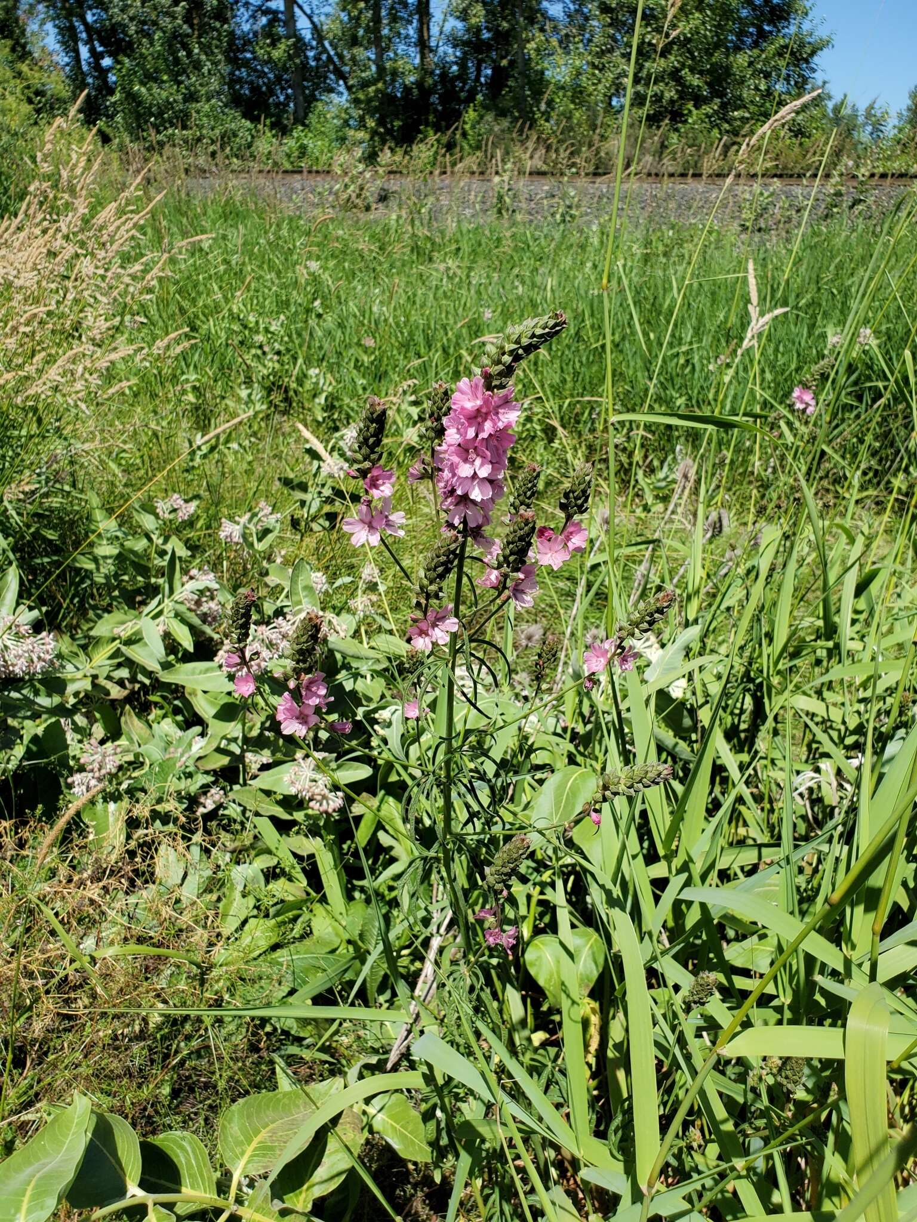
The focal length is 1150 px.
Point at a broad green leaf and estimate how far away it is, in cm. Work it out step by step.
Pixel: (640, 1048)
Opposite edges: (625, 913), (645, 1189)
Apparent span = √((645 - 625)² + (1189 - 913)²) = 277 px
True span ≈ 16.5 cm
Depth = focal length · true span / apparent span = 1150 · 16.5 / 277 = 68.5 cm
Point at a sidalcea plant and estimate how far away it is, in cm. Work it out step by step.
Pixel: (456, 620)
Opposite edges: (466, 952), (491, 346)
Apparent span = √((491 - 466)² + (952 - 346)²) = 607 px
True span ≈ 41.6 cm
Depth = focal length · true span / apparent span = 1150 · 41.6 / 607 = 78.8 cm
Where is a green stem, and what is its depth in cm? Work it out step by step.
Pixel: (449, 741)
Opposite edges: (464, 539), (464, 943)
Apparent span = 943 - 539 = 404 px
True span ≈ 26.7 cm
Depth = focal length · true span / apparent span = 1150 · 26.7 / 404 = 76.0 cm
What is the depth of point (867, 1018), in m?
0.56
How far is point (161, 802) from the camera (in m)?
1.06
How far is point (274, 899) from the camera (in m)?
1.00
